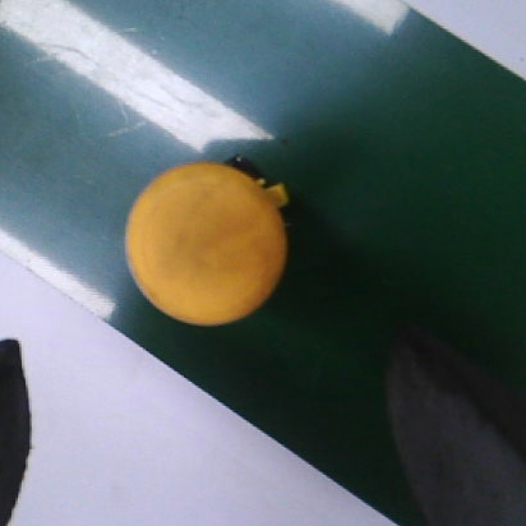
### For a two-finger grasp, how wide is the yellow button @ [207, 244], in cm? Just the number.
3.9

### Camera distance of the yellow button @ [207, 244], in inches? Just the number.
5.8

